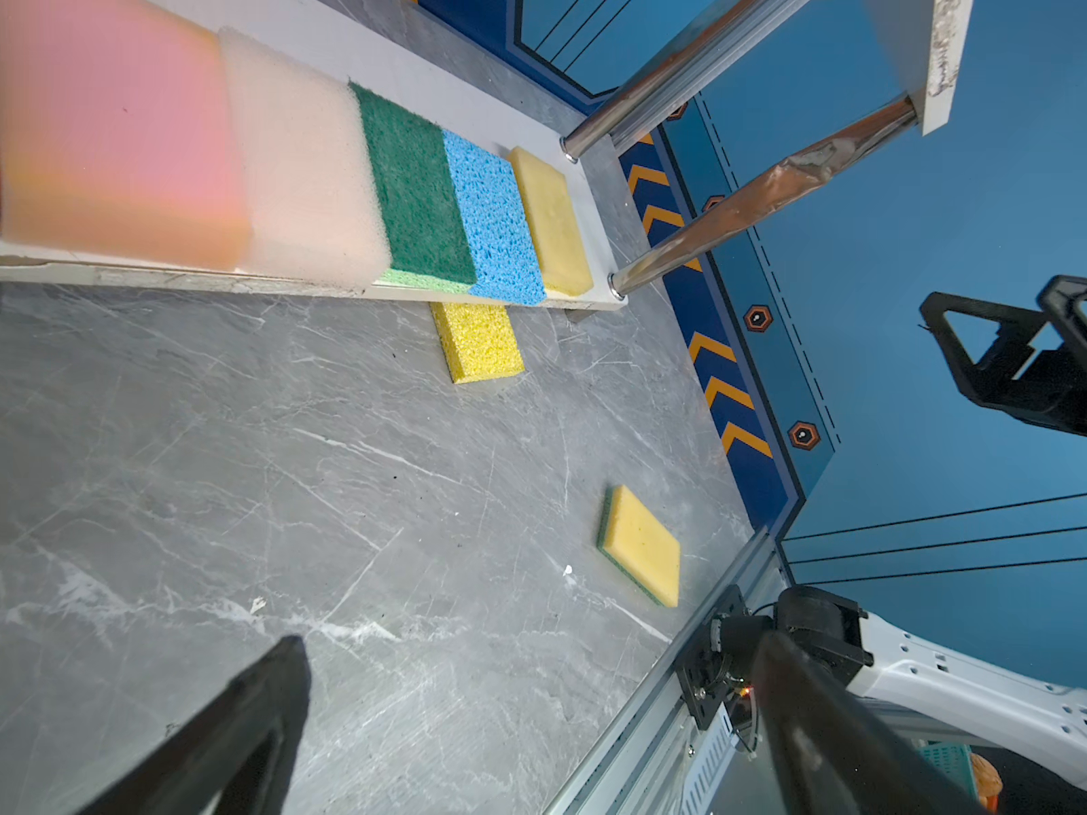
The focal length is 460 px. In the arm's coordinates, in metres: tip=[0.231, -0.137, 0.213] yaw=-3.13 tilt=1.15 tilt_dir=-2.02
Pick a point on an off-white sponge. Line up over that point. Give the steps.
Off-white sponge: at (313, 202)
Spot straight below the gripper: (233, 666)
Gap right in the image ≈ -0.041 m (as if seen from straight overhead; perspective puts the point's pixel right of the landing spot)
Gap up in the image ≈ 0.188 m
Image right, in the arm's axes = (cos(yaw), sin(yaw)) = (cos(-3.13), sin(-3.13)) = (-1.000, -0.012)
Image up, in the arm's axes = (-sin(yaw), cos(yaw)) = (0.012, -1.000)
Move = gap right * image right + gap up * image up = -0.041 * (-1.000, -0.012) + 0.188 * (0.012, -1.000) = (0.043, -0.188) m
Goal = tip + move = (0.231, -0.137) + (0.043, -0.188) = (0.274, -0.325) m
Distance to move = sqrt(0.043^2 + (-0.188)^2) = 0.193 m
Lined up already (within 0.02 m)? 0.193 >= 0.02, so no
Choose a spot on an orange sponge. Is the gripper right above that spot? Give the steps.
Orange sponge: at (118, 154)
Spot straight below the gripper: (233, 666)
Gap right in the image ≈ -0.105 m
Gap up in the image ≈ 0.155 m
Image right, in the arm's axes = (cos(yaw), sin(yaw)) = (cos(-3.13), sin(-3.13)) = (-1.000, -0.012)
Image up, in the arm's axes = (-sin(yaw), cos(yaw)) = (0.012, -1.000)
Move = gap right * image right + gap up * image up = -0.105 * (-1.000, -0.012) + 0.155 * (0.012, -1.000) = (0.107, -0.154) m
Goal = tip + move = (0.231, -0.137) + (0.107, -0.154) = (0.338, -0.291) m
Distance to move = sqrt(0.107^2 + (-0.154)^2) = 0.188 m
Lined up (within 0.02 m)? 0.188 >= 0.02, so no
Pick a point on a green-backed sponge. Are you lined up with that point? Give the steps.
Green-backed sponge: at (408, 151)
Spot straight below the gripper: (233, 666)
Gap right in the image ≈ 0.004 m
Gap up in the image ≈ 0.275 m
Image right, in the arm's axes = (cos(yaw), sin(yaw)) = (cos(-3.13), sin(-3.13)) = (-1.000, -0.012)
Image up, in the arm's axes = (-sin(yaw), cos(yaw)) = (0.012, -1.000)
Move = gap right * image right + gap up * image up = 0.004 * (-1.000, -0.012) + 0.275 * (0.012, -1.000) = (-0.001, -0.275) m
Goal = tip + move = (0.231, -0.137) + (-0.001, -0.275) = (0.230, -0.412) m
Distance to move = sqrt((-0.001)^2 + (-0.275)^2) = 0.275 m
Lined up (within 0.02 m)? 0.275 >= 0.02, so no
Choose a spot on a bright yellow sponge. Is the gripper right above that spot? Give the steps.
Bright yellow sponge: at (639, 545)
Spot straight below the gripper: (233, 666)
Gap right in the image ≈ 0.338 m
Gap up in the image ≈ 0.097 m
Image right, in the arm's axes = (cos(yaw), sin(yaw)) = (cos(-3.13), sin(-3.13)) = (-1.000, -0.012)
Image up, in the arm's axes = (-sin(yaw), cos(yaw)) = (0.012, -1.000)
Move = gap right * image right + gap up * image up = 0.338 * (-1.000, -0.012) + 0.097 * (0.012, -1.000) = (-0.337, -0.101) m
Goal = tip + move = (0.231, -0.137) + (-0.337, -0.101) = (-0.106, -0.238) m
Distance to move = sqrt((-0.337)^2 + (-0.101)^2) = 0.352 m
Lined up (within 0.02 m)? 0.352 >= 0.02, so no
